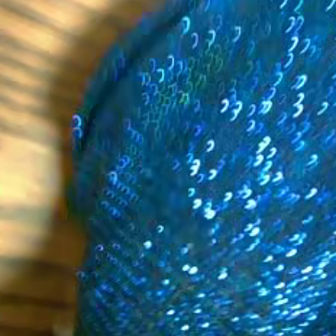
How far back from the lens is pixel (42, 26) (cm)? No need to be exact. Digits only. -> 11
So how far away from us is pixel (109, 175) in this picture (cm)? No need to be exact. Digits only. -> 9
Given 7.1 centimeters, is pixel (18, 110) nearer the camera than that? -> No.
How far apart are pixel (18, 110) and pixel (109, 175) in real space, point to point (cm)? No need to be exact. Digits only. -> 3
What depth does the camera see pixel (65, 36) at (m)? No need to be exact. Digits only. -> 0.11
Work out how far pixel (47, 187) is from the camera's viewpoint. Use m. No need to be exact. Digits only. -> 0.11
